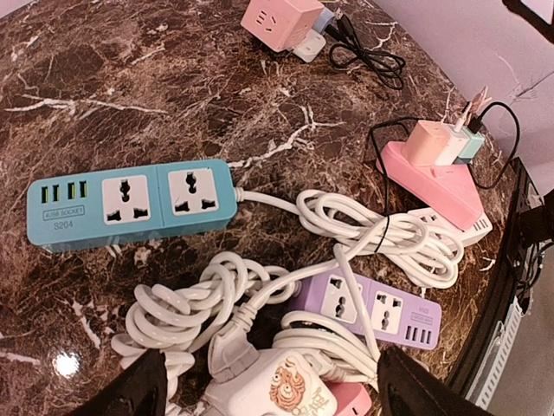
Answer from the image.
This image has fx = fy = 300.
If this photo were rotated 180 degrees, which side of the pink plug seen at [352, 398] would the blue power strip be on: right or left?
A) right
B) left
A
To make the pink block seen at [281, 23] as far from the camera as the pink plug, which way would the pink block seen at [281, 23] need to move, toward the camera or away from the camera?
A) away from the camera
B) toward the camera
B
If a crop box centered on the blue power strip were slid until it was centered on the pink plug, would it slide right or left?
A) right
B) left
A
